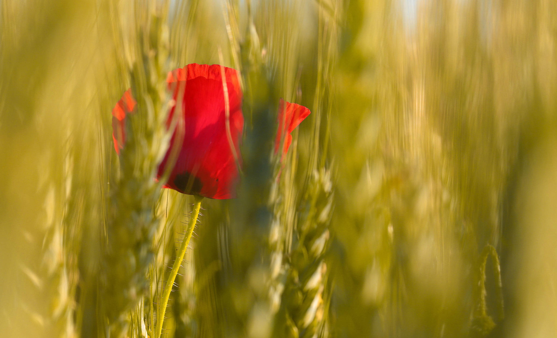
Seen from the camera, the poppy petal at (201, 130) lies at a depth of 20.0 cm.
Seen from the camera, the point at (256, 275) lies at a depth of 16.6 cm.
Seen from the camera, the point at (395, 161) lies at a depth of 20.1 cm.
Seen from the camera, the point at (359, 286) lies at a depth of 18.0 cm.
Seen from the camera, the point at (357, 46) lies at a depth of 18.0 cm.
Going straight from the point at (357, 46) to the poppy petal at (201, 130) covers 6.0 cm.
